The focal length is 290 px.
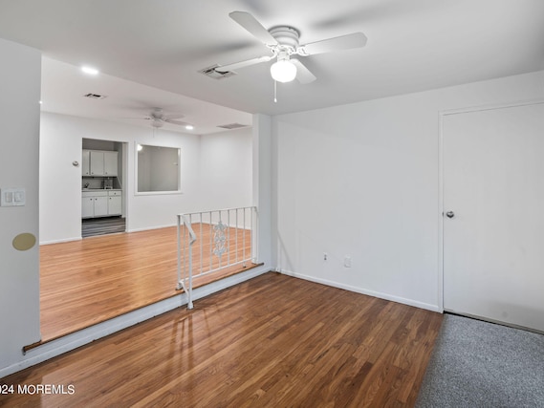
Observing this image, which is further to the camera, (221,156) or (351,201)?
(221,156)

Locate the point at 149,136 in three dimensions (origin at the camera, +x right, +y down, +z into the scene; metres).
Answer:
(-2.91, -1.62, 7.14)

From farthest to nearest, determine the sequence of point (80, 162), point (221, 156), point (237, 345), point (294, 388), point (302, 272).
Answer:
1. point (221, 156)
2. point (80, 162)
3. point (302, 272)
4. point (237, 345)
5. point (294, 388)

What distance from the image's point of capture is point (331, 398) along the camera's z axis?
1843 millimetres

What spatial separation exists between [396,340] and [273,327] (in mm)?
1096

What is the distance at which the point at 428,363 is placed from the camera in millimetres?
2180

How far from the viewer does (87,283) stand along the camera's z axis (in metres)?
3.63

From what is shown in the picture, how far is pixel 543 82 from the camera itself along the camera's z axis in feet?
8.02

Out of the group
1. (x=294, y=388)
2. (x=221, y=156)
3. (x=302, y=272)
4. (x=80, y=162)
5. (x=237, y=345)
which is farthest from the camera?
(x=221, y=156)

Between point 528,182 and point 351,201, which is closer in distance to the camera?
point 528,182

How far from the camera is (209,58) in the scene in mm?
2400

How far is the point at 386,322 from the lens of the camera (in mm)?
2838

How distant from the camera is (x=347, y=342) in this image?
249 cm

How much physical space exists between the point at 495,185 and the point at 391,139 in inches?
43.7

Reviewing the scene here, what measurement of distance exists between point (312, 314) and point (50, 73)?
12.9ft

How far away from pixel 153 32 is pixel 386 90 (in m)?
2.26

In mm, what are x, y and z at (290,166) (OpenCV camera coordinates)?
(270, -539, 4230)

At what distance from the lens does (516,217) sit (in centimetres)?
260

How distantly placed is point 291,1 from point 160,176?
25.0 feet

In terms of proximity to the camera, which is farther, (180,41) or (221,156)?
(221,156)

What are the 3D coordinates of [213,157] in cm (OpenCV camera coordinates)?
(-153, -124, 783)

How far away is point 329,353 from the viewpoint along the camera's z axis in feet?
7.68

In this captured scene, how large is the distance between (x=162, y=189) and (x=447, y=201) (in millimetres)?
7328
